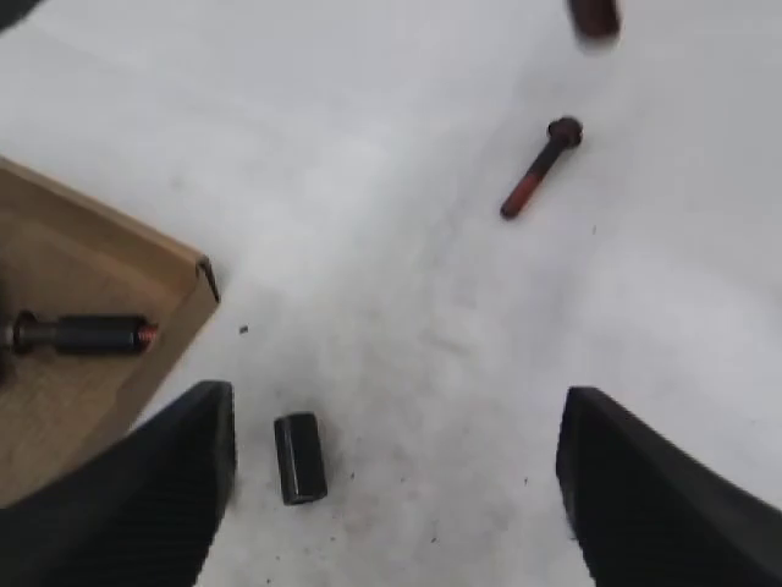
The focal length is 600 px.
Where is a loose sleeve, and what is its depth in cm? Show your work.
Location: (299, 459)
Edges: (294, 412), (306, 503)
Size in pixels = sqrt((306 - 294)^2 + (503 - 412)^2) = 92 px
Actual size ≈ 3.4 cm
Distance from the camera = focal length * actual size / size in pixels = 600 * 3.4 / 92 = 22.2 cm
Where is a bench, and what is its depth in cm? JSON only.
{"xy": [428, 307], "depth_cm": 28.7}
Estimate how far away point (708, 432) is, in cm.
26.7
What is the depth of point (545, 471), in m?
0.255
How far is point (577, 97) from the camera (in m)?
0.360
